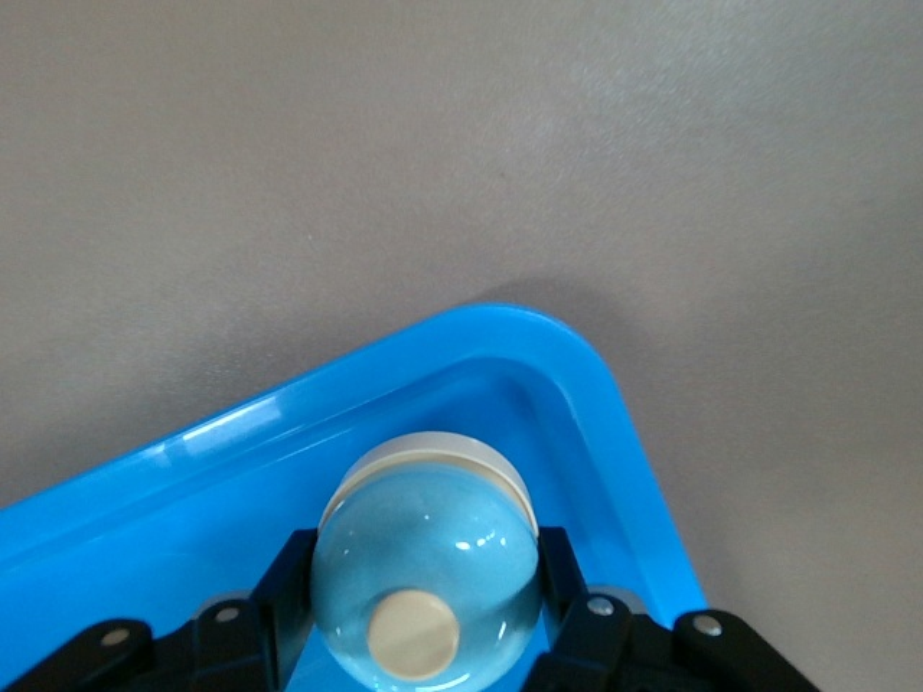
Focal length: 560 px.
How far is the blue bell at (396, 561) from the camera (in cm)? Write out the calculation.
True size ~ 5.1 cm
Opposite edges: (313, 561), (538, 561)
Size in pixels = 538 - 313 = 225 px
Distance = focal length * true size / size in pixels = 560 * 5.1 / 225 = 12.7 cm
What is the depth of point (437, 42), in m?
0.17
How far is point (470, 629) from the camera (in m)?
0.12
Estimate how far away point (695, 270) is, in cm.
17.4
